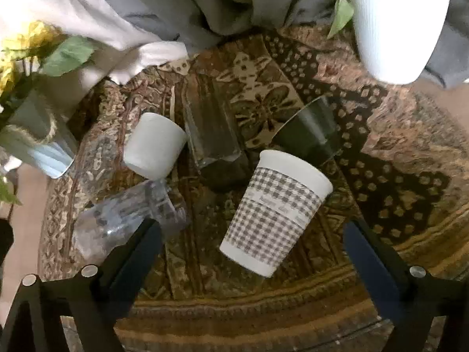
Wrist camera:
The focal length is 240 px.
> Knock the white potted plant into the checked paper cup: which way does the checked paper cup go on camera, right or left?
left
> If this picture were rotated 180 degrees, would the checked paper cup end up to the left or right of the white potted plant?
right
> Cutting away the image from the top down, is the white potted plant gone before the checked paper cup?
yes
